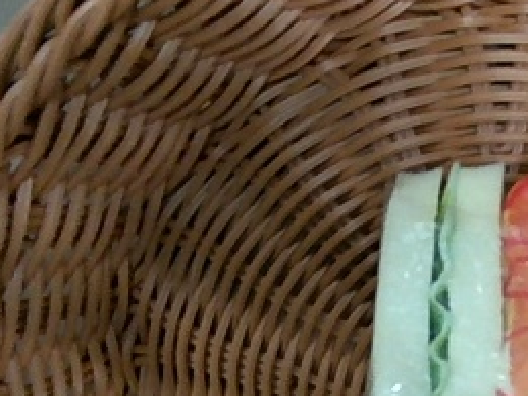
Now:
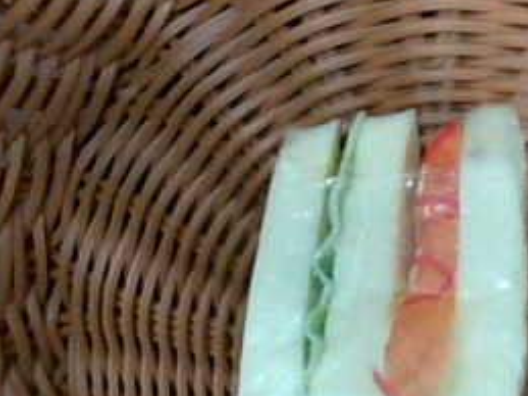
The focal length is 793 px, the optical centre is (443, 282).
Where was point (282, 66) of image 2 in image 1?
[363, 139]
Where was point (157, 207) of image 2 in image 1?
[236, 254]
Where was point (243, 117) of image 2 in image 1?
[324, 183]
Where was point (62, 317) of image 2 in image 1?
[137, 349]
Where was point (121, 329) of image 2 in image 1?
[192, 364]
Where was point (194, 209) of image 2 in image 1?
[270, 260]
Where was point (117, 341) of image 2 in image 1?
[187, 375]
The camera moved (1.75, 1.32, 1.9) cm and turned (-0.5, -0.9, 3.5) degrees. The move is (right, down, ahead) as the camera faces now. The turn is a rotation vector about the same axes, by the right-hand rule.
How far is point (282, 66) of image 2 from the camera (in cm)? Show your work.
Match in image 1: (363, 139)
Lens distortion: small
With the camera's turn undone = (363, 139) rotated by (0.5, 0.9, -3.5) degrees = (367, 137)
Parallax in x = 367 − 282 = 85 px
Pixels from centre = 367 − 443 = -76 px
Depth = (focal length × move right − pixels from centre × move ahead) ÷ parallax = (793 × 1.75 − (-76) × 1.9) ÷ 85 = (1387.75 − (-144.4)) ÷ 85 = 1532.15 ÷ 85 = 18.0 cm
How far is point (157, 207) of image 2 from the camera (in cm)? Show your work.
Match in image 1: (236, 254)
Lens distortion: small
With the camera's turn undone = (236, 254) rotated by (0.5, 0.9, -3.5) degrees = (248, 259)
Parallax in x = 248 − 157 = 91 px
Pixels from centre = 248 − 443 = -195 px
Depth = (focal length × move right − pixels from centre × move ahead) ÷ parallax = (793 × 1.75 − (-195) × 1.9) ÷ 91 = (1387.75 − (-370.5)) ÷ 91 = 1758.25 ÷ 91 = 19.3 cm
